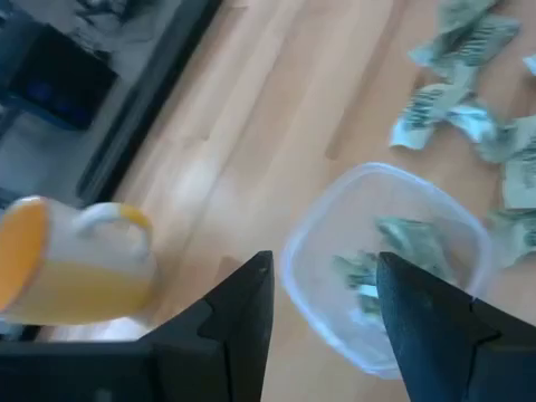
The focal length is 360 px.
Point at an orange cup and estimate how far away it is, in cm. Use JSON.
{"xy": [56, 262], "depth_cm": 22.4}
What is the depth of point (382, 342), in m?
0.197
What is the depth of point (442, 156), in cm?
22.3
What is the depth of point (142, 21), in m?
2.556
